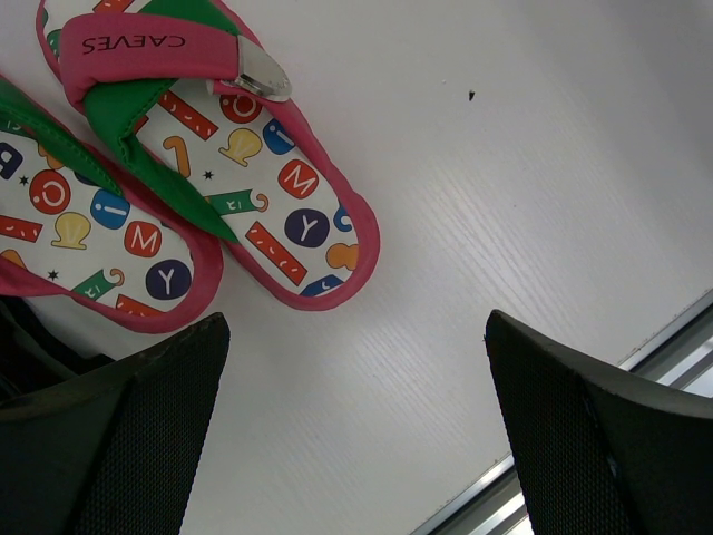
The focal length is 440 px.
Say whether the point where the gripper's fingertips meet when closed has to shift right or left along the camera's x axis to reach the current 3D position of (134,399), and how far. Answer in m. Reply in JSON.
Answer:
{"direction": "left", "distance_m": 0.044}

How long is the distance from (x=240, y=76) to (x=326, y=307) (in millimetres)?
143

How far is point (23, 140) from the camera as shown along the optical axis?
254 millimetres

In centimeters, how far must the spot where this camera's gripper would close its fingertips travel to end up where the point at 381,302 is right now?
15.8

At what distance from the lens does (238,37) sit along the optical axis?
235 mm

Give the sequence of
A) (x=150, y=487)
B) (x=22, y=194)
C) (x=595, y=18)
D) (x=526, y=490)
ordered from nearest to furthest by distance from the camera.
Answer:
(x=150, y=487), (x=526, y=490), (x=22, y=194), (x=595, y=18)

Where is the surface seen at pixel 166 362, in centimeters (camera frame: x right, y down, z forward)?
(-4.5, 2.2, 10.2)

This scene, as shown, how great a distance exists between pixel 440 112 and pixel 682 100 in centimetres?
18.2

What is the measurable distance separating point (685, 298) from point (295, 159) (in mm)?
305

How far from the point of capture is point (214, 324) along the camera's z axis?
5.33 inches

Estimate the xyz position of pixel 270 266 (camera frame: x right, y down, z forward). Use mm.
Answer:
(-54, -2, 263)

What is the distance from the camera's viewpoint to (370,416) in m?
0.31

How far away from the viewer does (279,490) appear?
0.31 m

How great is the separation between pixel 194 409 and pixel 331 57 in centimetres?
25.7

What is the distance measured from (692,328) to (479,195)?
19.6cm

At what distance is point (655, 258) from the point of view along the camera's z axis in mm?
322

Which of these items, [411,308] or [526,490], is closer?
[526,490]

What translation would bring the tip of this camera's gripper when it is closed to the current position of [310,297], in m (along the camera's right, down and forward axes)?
(-0.029, -0.002, 0.118)

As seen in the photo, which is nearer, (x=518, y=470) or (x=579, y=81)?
(x=518, y=470)

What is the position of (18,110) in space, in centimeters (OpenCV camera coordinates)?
(-17.0, -8.0, 21.5)

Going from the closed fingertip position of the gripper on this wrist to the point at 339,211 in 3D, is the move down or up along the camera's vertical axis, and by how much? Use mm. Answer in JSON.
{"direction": "up", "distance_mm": 54}

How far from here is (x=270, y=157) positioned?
0.861ft

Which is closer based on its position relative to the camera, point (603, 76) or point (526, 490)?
point (526, 490)

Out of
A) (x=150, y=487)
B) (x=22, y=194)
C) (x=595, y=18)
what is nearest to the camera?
(x=150, y=487)

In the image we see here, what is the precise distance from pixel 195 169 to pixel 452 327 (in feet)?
0.66

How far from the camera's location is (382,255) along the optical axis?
1.002 ft

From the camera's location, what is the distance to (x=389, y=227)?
305mm
